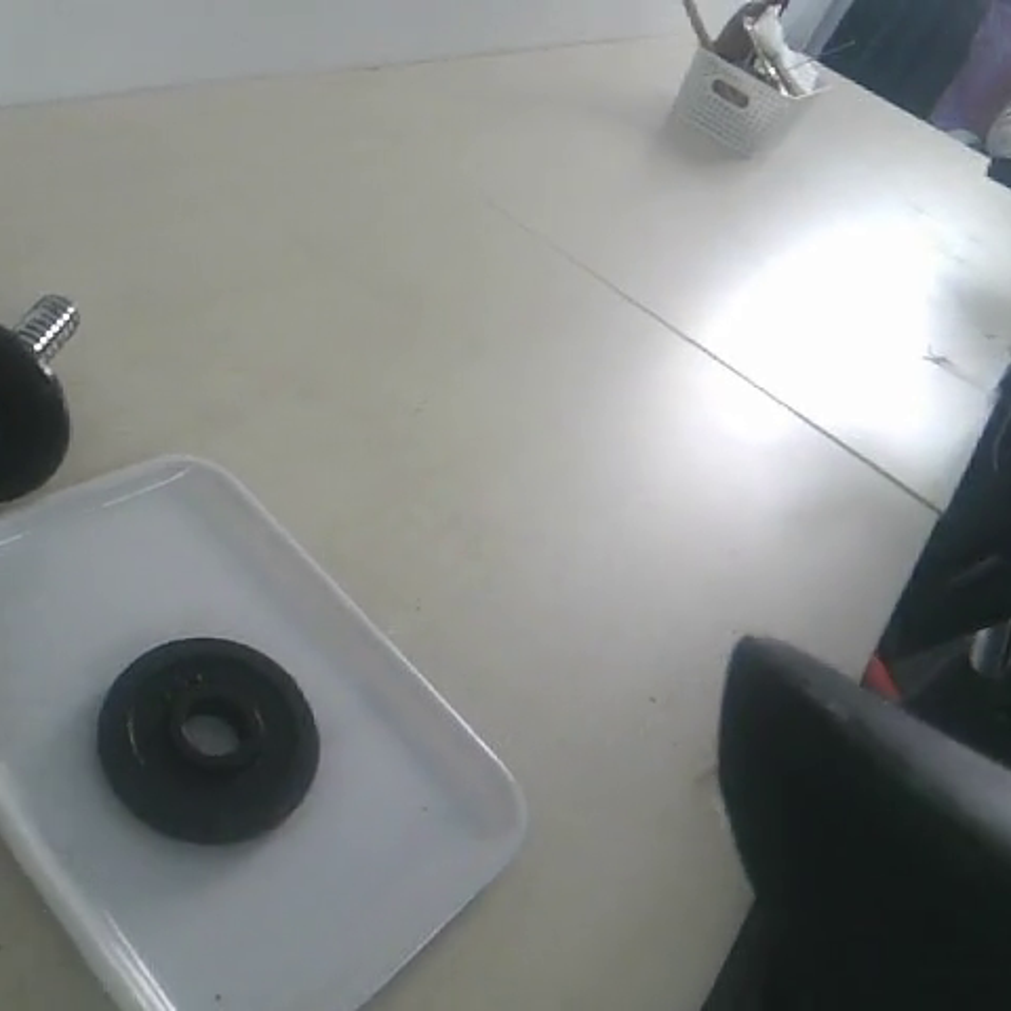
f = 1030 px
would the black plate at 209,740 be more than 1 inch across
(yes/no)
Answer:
yes
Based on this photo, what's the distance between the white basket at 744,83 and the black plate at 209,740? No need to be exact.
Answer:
Around 108 centimetres, point to point.
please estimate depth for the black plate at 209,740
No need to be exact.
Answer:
Approximately 43 centimetres.
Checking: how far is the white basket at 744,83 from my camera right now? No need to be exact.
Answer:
122 centimetres or so.
